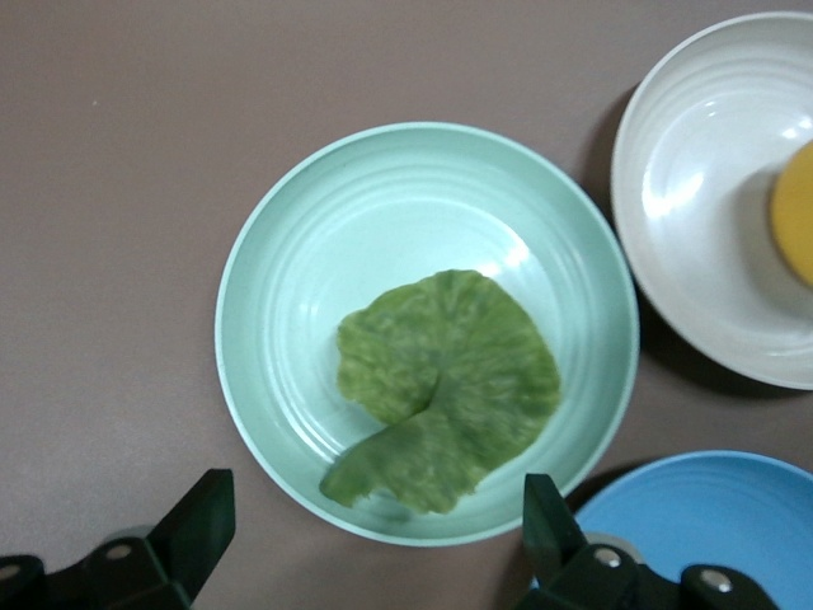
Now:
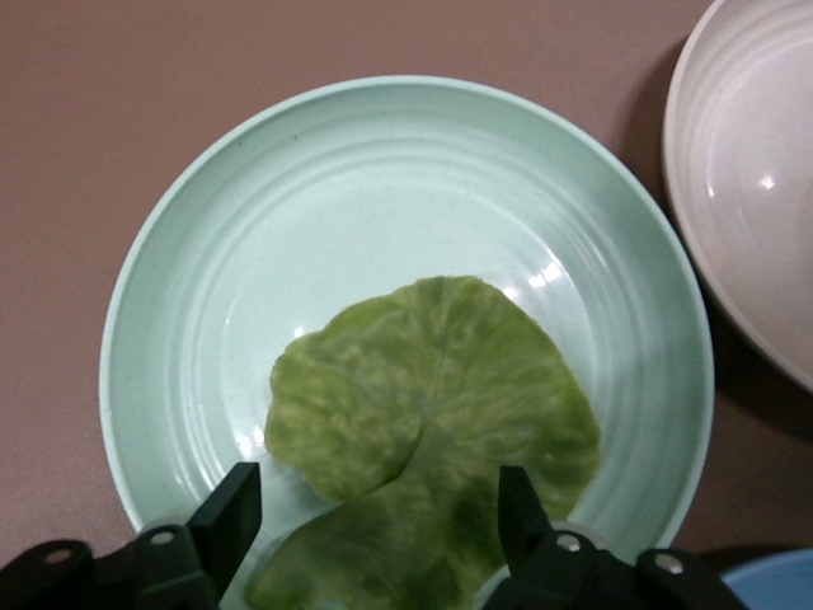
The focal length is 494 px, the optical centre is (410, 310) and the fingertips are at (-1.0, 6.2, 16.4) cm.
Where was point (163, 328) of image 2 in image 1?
[251, 307]
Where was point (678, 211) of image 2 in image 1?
[620, 224]
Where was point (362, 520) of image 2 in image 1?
[404, 434]
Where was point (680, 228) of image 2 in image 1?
[620, 236]
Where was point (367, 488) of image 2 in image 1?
[401, 417]
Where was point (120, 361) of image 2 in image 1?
[226, 331]
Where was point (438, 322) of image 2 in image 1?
[450, 302]
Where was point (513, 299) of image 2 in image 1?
[503, 285]
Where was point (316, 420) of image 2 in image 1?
[367, 371]
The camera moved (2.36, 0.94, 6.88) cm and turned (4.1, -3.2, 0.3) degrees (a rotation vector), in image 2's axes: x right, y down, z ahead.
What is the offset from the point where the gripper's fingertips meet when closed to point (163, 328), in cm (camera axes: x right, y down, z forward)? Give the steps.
Same point in image 1: (251, 307)
Lens distortion: small
Without the rotation = (251, 307) rotated by (-4.1, 3.2, -0.3) degrees = (281, 343)
Parallax in x = 281 − 163 = 118 px
Pixels from centre = 281 − 410 = -129 px
Depth = (focal length × move right − pixels from centre × move ahead) ÷ parallax = (494 × 2.36 − (-129) × 6.88) ÷ 118 = (1165.84 − (-887.52)) ÷ 118 = 2053.36 ÷ 118 = 17.4 cm
Right of the camera = (x − centre x) × depth ÷ focal length = (163 − 410) × 17.4 ÷ 494 = -8.7 cm
Down from the camera = (y − centre y) × depth ÷ focal length = (328 − 310) × 17.4 ÷ 494 = 0.6 cm
From the fingertips = (right, down, depth) − fingertips = (-8.7, 0.6, 17.4) − (-1.0, 6.2, 16.4) = (-7.7, -5.6, 1.0) cm
If I closed now, would that point be between the fingertips? no
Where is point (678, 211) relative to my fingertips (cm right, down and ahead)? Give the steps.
Same point in image 1: (620, 224)
Lens distortion: small
Without the rotation = (620, 224) rotated by (-4.1, 3.2, -0.3) degrees = (651, 257)
Parallax in y = 257 − 211 = 46 px
Pixels from centre = 257 − 310 = -53 px
Depth = (focal length × move down − pixels from centre × move ahead) ÷ parallax = (494 × 0.94 − (-53) × 6.88) ÷ 46 = (464.36 − (-364.64)) ÷ 46 = 829 ÷ 46 = 18.0 cm
Right of the camera = (x − centre x) × depth ÷ focal length = (678 − 410) × 18.0 ÷ 494 = 9.8 cm
Down from the camera = (y − centre y) × depth ÷ focal length = (211 − 310) × 18.0 ÷ 494 = -3.6 cm
From the fingertips = (right, down, depth) − fingertips = (9.8, -3.6, 18.0) − (-1.0, 6.2, 16.4) = (10.8, -9.8, 1.6) cm
If I closed now, would that point be between the fingertips? no
